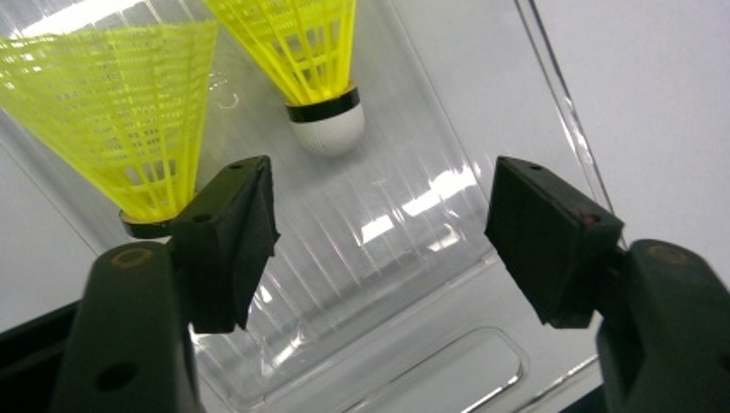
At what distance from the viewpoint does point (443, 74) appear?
0.16 m

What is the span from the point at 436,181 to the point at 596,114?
0.284 feet

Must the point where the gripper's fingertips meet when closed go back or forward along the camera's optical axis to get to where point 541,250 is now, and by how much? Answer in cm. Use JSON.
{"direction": "back", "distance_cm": 1.8}

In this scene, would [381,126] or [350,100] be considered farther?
[381,126]

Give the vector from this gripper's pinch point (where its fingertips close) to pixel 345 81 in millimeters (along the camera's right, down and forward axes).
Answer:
(-12, -38, 19)

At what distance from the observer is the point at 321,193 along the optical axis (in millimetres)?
161

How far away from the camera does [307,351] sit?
0.18 meters

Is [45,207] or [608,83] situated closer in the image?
[45,207]

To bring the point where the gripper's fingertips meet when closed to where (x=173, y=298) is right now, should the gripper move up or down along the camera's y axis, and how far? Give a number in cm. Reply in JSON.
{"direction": "down", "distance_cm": 2.0}

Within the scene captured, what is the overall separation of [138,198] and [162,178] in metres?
0.01

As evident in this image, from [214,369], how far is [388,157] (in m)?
0.12

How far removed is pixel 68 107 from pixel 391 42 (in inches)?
4.45

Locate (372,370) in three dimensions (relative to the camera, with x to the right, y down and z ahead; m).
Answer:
(0.004, 0.081, 0.185)

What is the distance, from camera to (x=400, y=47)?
0.505 feet

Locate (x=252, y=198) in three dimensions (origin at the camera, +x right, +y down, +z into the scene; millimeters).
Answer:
(-29, -2, 95)

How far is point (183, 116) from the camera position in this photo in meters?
0.11

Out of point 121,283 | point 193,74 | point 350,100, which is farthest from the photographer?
point 350,100

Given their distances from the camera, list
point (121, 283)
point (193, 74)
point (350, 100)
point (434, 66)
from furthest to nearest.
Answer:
1. point (434, 66)
2. point (350, 100)
3. point (193, 74)
4. point (121, 283)

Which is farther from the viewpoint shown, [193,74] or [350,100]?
[350,100]

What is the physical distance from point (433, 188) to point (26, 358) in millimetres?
143

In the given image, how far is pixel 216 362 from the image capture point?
0.551ft

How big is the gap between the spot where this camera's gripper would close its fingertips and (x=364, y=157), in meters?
0.06

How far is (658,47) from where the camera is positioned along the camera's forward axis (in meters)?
0.18

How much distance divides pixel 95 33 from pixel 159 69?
15 mm

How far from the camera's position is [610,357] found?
0.07 m

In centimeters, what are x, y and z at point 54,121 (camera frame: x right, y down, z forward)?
(-7.7, -2.1, 9.2)

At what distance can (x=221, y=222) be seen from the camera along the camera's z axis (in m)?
0.08
